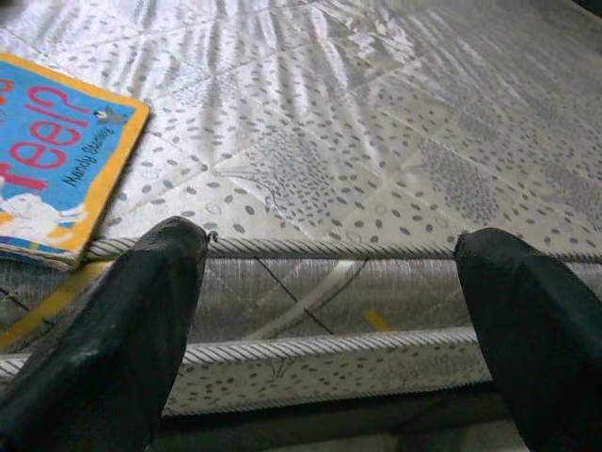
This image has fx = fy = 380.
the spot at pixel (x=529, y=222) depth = 329 mm
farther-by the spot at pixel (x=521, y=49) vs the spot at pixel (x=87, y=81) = 383 mm
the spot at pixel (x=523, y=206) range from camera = 344 mm
